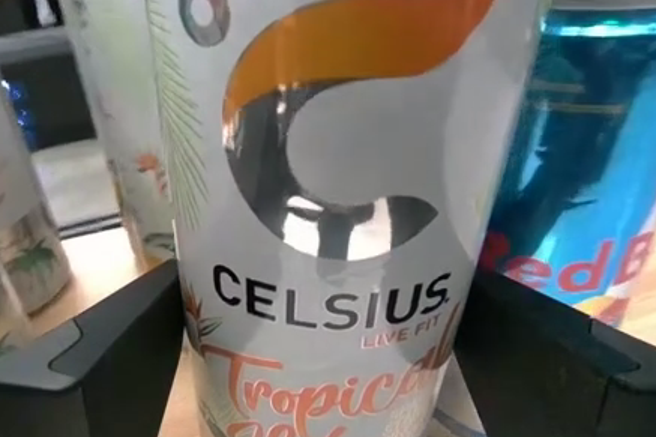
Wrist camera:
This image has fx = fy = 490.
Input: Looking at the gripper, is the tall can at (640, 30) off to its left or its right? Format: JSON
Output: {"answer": "right"}
